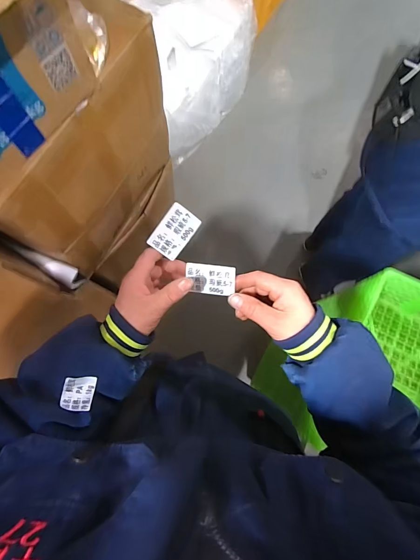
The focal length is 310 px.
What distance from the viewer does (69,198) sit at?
2.057 ft

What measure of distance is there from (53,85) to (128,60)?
0.618 feet

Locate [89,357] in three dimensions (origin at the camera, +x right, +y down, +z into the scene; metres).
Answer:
(-0.124, 0.079, 0.316)

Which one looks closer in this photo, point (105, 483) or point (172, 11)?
point (105, 483)

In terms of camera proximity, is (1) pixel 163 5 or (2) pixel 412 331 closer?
(2) pixel 412 331

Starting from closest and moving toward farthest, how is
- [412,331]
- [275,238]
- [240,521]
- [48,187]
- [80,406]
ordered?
1. [240,521]
2. [80,406]
3. [48,187]
4. [412,331]
5. [275,238]

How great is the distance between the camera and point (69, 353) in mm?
312

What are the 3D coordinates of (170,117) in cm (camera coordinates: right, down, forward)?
(-16.6, -68.3, 129.8)

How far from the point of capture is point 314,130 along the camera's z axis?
1674mm

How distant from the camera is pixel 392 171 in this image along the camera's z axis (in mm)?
694

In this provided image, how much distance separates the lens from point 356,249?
90.8 centimetres

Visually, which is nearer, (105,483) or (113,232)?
(105,483)

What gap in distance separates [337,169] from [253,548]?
5.690 ft

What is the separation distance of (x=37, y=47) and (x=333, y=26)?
165.8cm

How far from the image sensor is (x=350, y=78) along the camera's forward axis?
5.394 feet

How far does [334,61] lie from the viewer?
1579mm

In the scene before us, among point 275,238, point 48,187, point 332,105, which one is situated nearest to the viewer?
point 48,187

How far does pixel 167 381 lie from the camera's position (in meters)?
0.475

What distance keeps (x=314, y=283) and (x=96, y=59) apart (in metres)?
1.047

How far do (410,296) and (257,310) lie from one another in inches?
16.23

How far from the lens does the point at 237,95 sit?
1571 mm

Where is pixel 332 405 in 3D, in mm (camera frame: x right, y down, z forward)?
(130, 133, 327)

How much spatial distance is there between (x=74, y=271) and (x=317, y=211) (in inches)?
48.21
